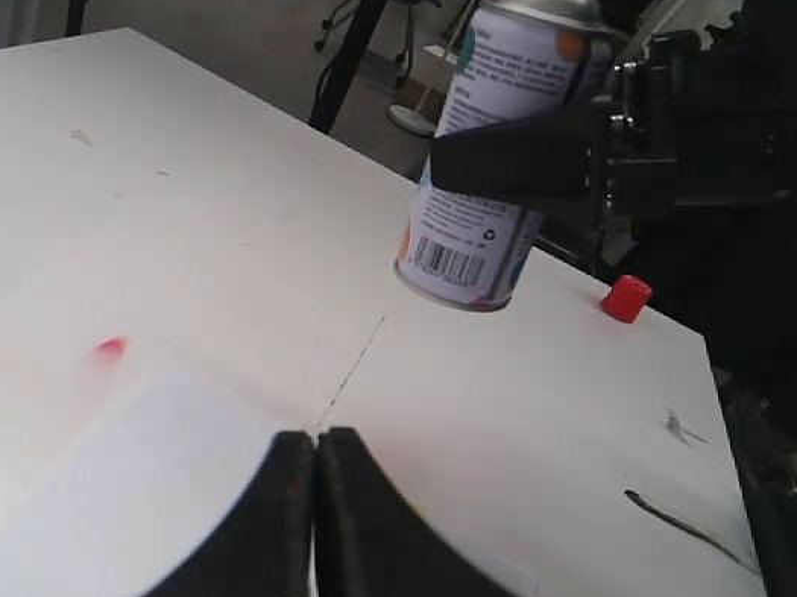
In the depth comparison of the red cap and the spray can, the closer one is the spray can.
The breadth of the red cap is about three centimetres.
